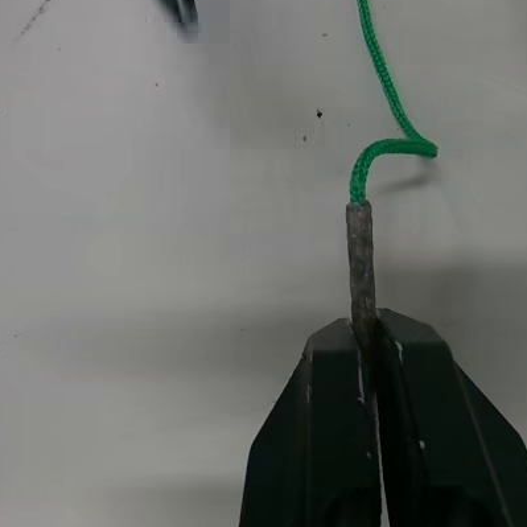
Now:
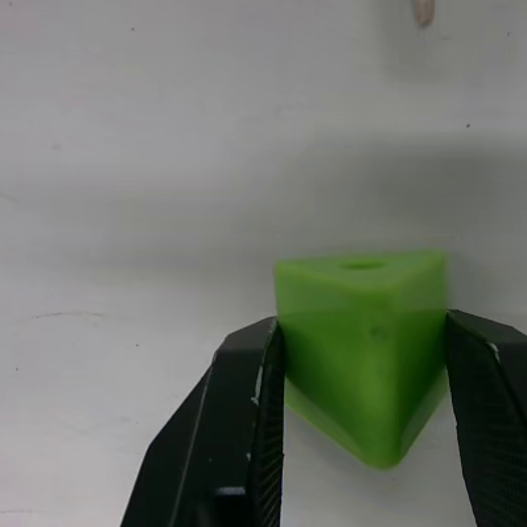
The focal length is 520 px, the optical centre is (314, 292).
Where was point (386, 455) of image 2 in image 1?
out of view
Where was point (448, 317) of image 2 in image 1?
on the gripper
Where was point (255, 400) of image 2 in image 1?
on the gripper
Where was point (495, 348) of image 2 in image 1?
on the gripper
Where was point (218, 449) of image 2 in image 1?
on the gripper
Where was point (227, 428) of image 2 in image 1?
on the gripper
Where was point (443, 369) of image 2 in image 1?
on the gripper
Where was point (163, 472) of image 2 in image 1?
on the gripper
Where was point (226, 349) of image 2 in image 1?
on the gripper
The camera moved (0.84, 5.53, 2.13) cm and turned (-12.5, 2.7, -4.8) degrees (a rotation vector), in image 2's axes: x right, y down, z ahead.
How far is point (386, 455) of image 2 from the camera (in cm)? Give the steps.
Same point in image 1: out of view, so can't triangulate
Depth by eye ≈ 8.6 cm
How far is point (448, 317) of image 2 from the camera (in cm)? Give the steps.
Same point in image 1: it moves with the camera, so can't triangulate
Depth by eye ≈ 9.1 cm
